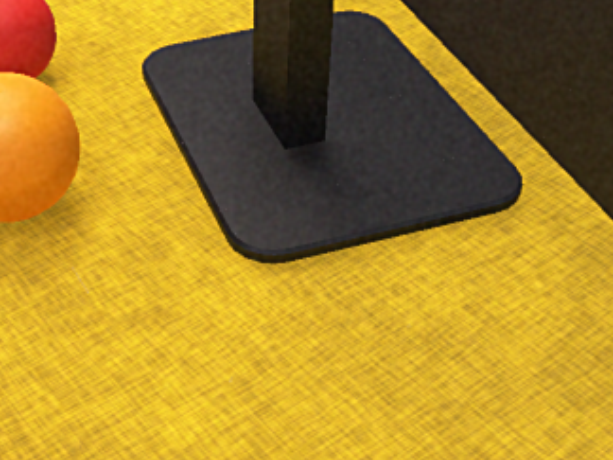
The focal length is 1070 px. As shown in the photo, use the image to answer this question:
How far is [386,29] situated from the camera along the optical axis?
0.729 meters

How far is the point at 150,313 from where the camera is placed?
53.3 cm

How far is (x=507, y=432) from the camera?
0.489 metres

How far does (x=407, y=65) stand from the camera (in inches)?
27.41

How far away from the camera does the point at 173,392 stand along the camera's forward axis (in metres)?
0.495

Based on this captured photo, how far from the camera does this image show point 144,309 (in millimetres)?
535

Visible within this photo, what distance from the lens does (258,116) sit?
64.9 centimetres

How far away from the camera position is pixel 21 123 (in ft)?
1.754
